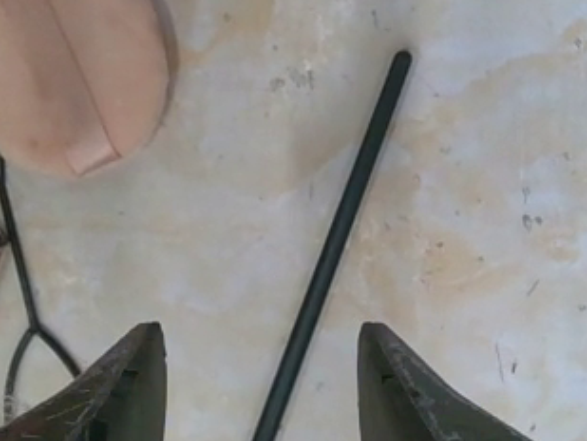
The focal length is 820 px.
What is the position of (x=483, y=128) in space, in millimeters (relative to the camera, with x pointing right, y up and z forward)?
(46, 22, 200)

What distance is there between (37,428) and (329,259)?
0.129 meters

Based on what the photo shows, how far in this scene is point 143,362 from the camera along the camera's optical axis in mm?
119

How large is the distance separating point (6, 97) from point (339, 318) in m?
0.105

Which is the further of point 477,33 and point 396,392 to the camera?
point 477,33

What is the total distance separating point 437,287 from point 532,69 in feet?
0.199

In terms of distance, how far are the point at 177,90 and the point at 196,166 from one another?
2.1 cm

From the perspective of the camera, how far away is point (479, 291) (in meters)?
0.214

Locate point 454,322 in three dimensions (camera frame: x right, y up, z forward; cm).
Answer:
(4.3, -2.7, 21.8)

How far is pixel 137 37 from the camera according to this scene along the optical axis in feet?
0.657

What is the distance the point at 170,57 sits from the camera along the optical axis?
0.689ft

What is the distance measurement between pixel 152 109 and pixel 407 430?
0.132 meters

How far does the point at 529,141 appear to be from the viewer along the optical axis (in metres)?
0.199

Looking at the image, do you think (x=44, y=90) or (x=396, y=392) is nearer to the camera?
(x=396, y=392)

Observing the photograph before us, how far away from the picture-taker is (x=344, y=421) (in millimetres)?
235

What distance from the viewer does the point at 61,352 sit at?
0.246 metres

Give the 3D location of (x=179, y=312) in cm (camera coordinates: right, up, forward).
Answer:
(-3.3, -2.6, 23.4)

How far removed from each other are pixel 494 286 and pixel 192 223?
0.082 metres

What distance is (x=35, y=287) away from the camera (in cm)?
24.2

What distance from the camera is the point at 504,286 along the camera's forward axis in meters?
0.212
